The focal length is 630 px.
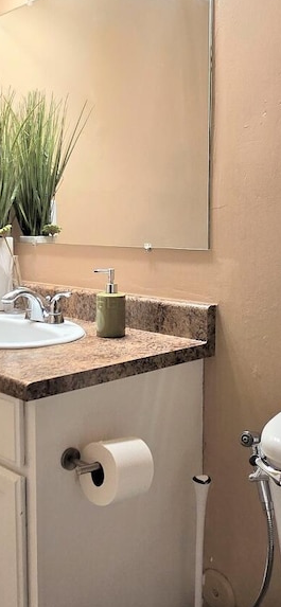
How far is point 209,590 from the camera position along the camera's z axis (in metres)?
1.60

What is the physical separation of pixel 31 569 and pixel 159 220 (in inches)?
34.2

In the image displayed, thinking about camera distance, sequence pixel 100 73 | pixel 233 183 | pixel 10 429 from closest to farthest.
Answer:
1. pixel 10 429
2. pixel 233 183
3. pixel 100 73

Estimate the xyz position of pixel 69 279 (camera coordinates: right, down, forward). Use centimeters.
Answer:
(-22, -7, 188)

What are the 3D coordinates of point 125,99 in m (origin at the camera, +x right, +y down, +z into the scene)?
(-0.04, -0.55, 1.69)

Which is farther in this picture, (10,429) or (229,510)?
(229,510)

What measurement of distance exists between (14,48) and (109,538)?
1515mm

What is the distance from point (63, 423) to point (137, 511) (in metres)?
0.34

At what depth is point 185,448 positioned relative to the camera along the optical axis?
152 cm

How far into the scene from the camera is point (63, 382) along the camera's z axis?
3.77 feet

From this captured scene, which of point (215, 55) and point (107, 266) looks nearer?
point (215, 55)

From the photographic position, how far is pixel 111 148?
1737mm

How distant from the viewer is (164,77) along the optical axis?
1.58m

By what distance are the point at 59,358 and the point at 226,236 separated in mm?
484

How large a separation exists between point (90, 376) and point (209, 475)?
20.8 inches

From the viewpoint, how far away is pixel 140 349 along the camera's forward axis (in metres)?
1.41

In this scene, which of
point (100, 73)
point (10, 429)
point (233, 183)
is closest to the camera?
point (10, 429)

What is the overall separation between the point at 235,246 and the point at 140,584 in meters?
0.79

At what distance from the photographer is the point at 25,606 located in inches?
47.4

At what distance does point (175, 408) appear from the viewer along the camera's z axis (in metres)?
1.47

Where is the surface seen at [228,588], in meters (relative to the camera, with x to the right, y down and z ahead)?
(0.21, 0.69, 1.57)

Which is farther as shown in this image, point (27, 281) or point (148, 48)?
point (27, 281)

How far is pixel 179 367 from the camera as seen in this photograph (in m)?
1.46
